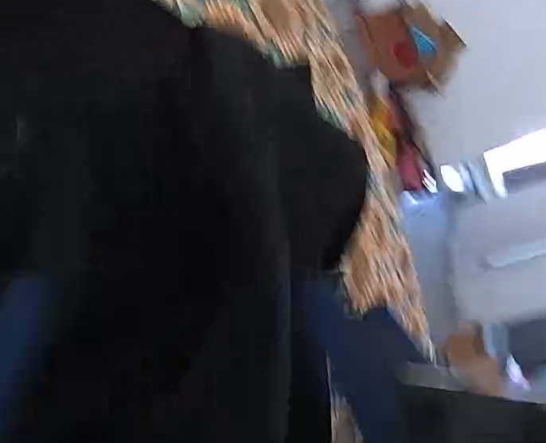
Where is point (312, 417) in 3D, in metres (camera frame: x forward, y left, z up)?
(0.190, -0.019, -0.080)

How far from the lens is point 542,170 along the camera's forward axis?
322.4cm

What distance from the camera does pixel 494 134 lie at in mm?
3309

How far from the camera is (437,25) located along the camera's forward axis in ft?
10.594

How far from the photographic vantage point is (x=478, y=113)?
3314mm

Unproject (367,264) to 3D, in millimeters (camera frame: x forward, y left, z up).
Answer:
(522, -102, -47)

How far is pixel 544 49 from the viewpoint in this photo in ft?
9.681

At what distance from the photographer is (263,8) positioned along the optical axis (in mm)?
485

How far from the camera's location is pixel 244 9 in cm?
45.0

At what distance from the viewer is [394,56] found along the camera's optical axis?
10.387 feet

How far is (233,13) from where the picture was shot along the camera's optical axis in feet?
1.400

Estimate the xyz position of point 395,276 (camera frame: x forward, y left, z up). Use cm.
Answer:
(58.9, -15.1, -6.9)
